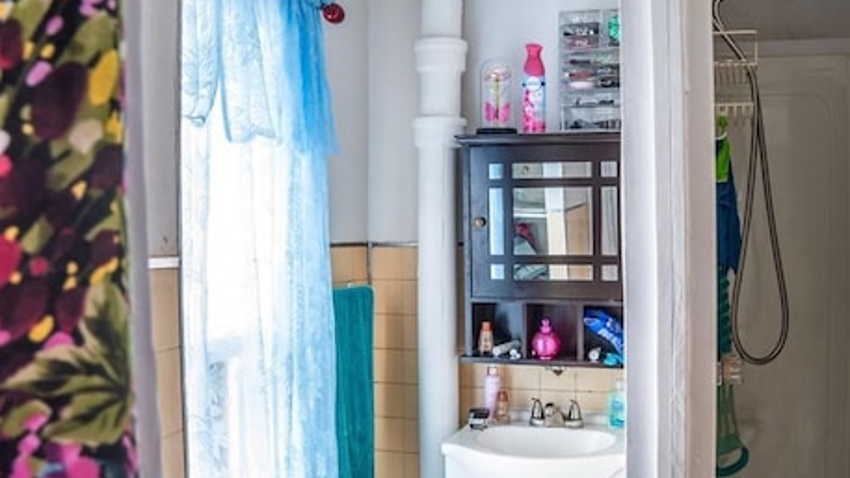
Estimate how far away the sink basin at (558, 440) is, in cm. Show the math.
Edges: (476, 440), (621, 445)
Physical size ≈ 33.9 cm
Size in pixels = √((621 - 476)² + (445 - 440)²) = 145 px
Focal length ≈ 740 px
Distance = focal length × physical size / size in pixels = 740 × 33.9 / 145 = 173.0 cm
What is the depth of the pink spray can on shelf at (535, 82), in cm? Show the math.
Edges: (533, 42), (533, 133)
Physical size ≈ 20.3 cm
Size in pixels = 133 - 42 = 91 px
Distance = focal length × physical size / size in pixels = 740 × 20.3 / 91 = 165.1 cm
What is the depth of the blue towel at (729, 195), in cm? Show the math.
Edges: (727, 137), (729, 270)
Physical size ≈ 28.8 cm
Size in pixels = √((729 - 727)² + (270 - 137)²) = 133 px
Distance = focal length × physical size / size in pixels = 740 × 28.8 / 133 = 160.2 cm
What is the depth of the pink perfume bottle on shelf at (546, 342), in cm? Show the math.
Edges: (545, 317), (545, 361)
Physical size ≈ 9.9 cm
Size in pixels = 361 - 317 = 44 px
Distance = focal length × physical size / size in pixels = 740 × 9.9 / 44 = 166.5 cm
